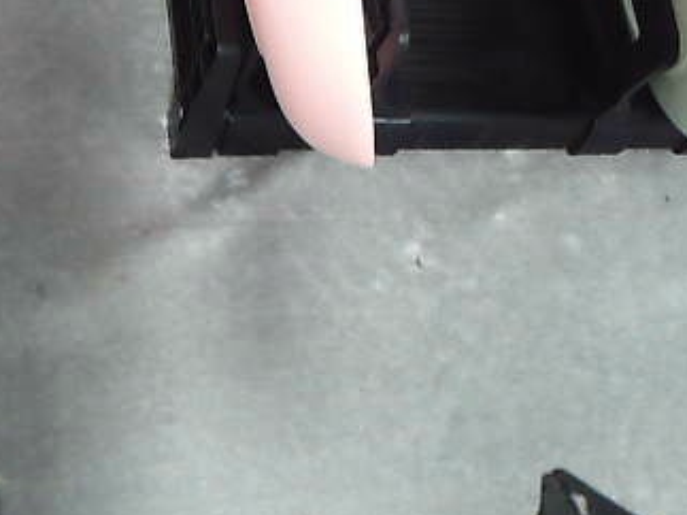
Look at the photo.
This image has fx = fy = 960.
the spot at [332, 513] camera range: 13.4 inches.
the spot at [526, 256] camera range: 15.7 inches.
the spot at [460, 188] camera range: 15.7 inches.
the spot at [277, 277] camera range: 14.2 inches.
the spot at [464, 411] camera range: 14.5 inches.
